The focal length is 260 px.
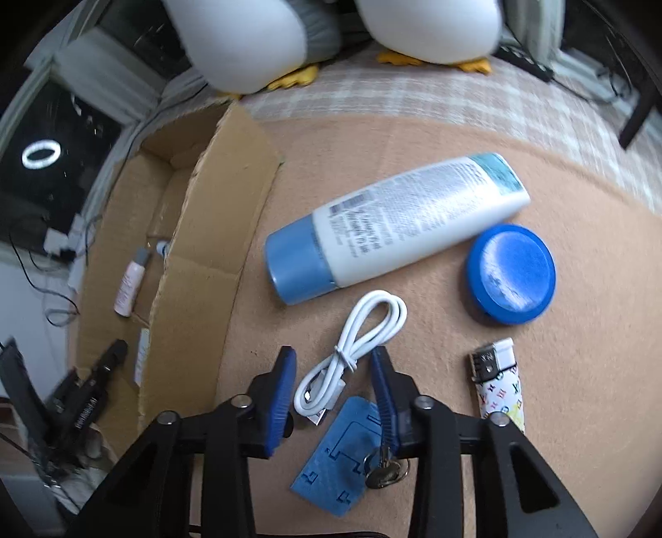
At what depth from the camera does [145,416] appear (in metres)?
0.095

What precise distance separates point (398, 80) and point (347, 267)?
18.0 cm

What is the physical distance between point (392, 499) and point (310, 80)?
0.338 metres

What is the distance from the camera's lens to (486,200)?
0.100m

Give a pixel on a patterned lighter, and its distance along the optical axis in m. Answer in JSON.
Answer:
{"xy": [499, 385], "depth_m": 0.093}

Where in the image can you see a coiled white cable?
(352, 356)

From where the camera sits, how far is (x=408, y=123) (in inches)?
5.73

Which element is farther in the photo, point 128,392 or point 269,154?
point 128,392

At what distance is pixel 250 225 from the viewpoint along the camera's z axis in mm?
158

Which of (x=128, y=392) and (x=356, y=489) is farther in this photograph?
(x=128, y=392)

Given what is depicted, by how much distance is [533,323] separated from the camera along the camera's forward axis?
10.0 cm

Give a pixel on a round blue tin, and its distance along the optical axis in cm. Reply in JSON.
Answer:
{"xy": [511, 273], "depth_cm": 9.8}

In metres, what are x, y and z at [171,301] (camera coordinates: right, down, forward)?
(-0.079, 0.007, 0.109)

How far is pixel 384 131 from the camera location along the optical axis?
0.151 m

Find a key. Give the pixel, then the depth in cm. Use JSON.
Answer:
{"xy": [385, 472], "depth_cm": 10.4}

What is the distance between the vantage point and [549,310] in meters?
0.098

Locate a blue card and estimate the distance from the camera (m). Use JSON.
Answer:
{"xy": [327, 468], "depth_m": 0.116}

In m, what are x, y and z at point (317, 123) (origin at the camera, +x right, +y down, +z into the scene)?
(-0.011, -0.129, 0.172)

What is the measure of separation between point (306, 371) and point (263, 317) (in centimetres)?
4.3

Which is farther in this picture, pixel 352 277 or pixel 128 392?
pixel 128 392

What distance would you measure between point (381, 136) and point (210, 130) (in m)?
0.132

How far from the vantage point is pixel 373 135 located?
0.153m
